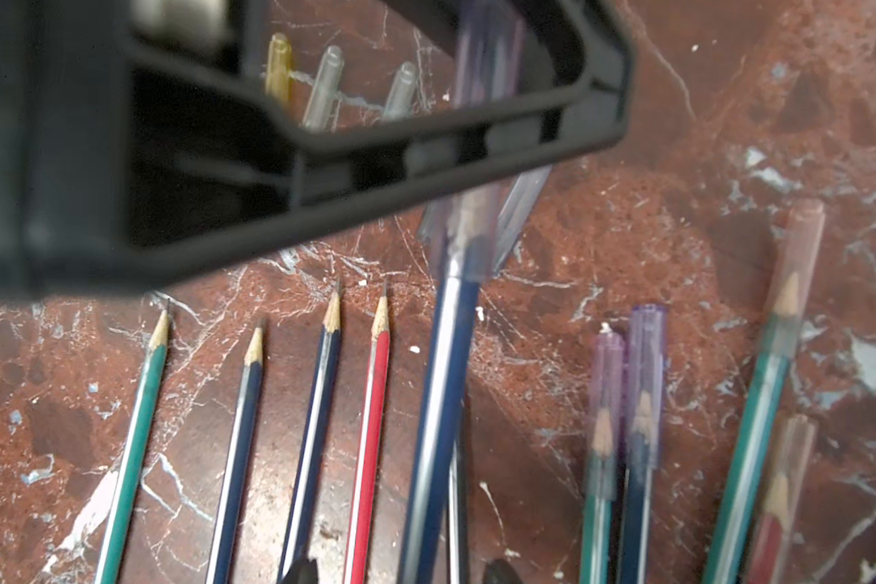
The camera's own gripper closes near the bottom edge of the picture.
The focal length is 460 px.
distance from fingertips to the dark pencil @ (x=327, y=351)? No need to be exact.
Around 8 cm.

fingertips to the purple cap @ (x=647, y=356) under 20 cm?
Yes.

